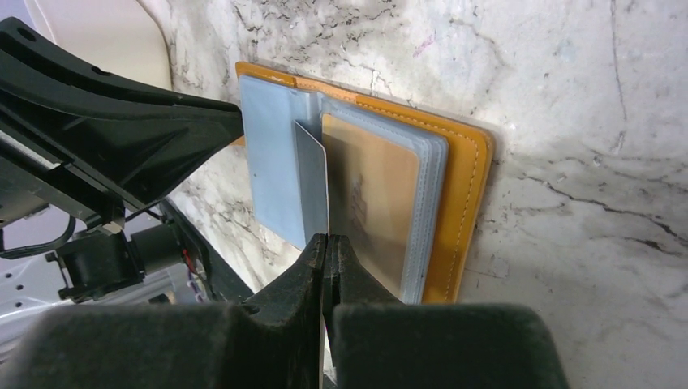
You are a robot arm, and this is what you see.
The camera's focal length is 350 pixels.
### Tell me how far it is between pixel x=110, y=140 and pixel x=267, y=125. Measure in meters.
Close to 0.085 meters.

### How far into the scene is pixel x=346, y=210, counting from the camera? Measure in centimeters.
It's about 15.7 centimeters away.

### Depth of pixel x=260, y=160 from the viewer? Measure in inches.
Estimated at 8.0 inches.

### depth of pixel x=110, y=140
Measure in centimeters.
Depth: 18.8 centimeters.

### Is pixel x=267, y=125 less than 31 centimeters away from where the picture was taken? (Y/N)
Y

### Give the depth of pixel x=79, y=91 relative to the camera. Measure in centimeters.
Around 17.1 centimeters.

